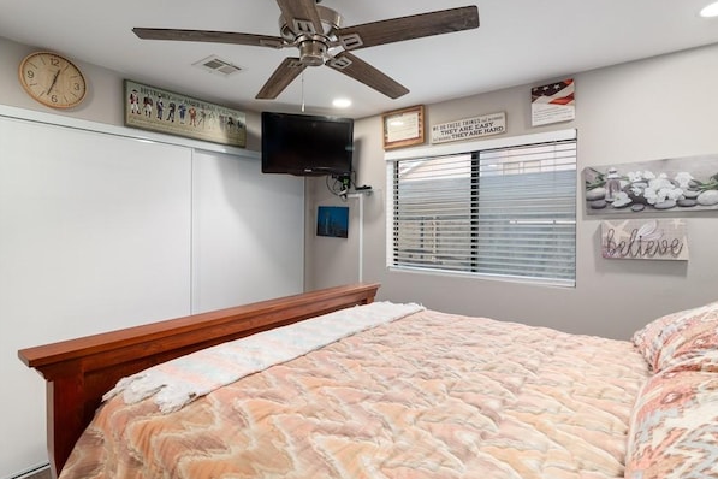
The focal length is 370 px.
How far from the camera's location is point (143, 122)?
8.73 ft

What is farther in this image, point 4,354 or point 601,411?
point 4,354

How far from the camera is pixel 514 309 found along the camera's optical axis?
2.80 meters

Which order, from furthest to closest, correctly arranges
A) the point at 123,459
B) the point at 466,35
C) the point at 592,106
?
1. the point at 592,106
2. the point at 466,35
3. the point at 123,459

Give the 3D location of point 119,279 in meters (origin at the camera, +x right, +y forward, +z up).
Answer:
(-1.69, 2.55, -0.29)

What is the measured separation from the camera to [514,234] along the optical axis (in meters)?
2.87

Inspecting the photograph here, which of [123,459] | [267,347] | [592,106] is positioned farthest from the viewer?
[592,106]

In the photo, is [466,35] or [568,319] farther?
[568,319]

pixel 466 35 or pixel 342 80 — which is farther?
pixel 342 80

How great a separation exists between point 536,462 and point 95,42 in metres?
2.89

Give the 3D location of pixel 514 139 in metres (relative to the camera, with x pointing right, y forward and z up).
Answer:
(1.17, 2.78, 0.75)

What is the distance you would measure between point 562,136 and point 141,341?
2774 millimetres

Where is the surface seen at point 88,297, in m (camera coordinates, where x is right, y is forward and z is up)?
(-1.80, 2.40, -0.39)

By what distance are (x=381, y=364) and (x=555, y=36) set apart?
201 cm

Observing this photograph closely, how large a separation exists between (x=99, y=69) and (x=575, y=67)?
126 inches

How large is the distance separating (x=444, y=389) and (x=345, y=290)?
125 centimetres

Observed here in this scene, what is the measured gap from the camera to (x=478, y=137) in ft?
9.65

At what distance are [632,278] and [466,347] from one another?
1.46 metres

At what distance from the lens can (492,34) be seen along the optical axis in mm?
2046

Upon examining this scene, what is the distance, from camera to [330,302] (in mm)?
2314

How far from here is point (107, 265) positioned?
98.2 inches

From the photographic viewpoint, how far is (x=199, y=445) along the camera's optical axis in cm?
93

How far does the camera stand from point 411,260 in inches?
135
